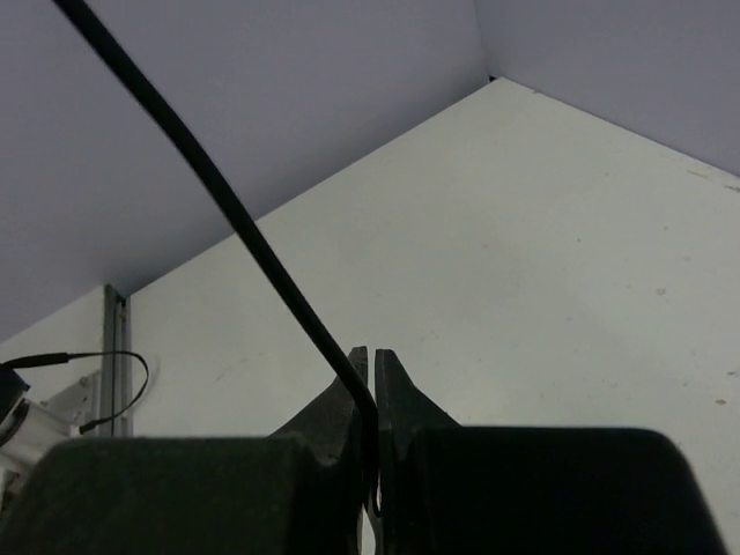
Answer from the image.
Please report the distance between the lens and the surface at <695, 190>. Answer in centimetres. approx. 46.6cm
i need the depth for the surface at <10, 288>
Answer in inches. approx. 26.8in
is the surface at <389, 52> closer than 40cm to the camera no
